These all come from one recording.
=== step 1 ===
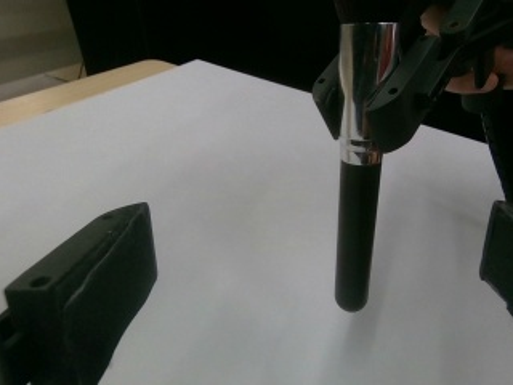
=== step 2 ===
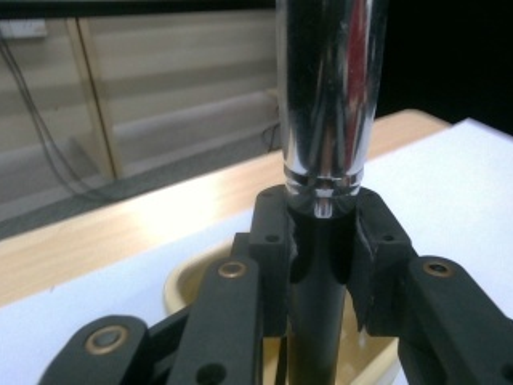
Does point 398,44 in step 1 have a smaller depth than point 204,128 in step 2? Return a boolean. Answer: True
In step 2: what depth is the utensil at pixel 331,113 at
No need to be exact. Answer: Approx. 0.07 m.
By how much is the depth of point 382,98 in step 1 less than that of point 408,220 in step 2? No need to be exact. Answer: 0.22 m.
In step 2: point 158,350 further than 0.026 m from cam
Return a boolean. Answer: True
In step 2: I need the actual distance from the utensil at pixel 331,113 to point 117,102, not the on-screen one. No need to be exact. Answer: Approx. 1.40 m.
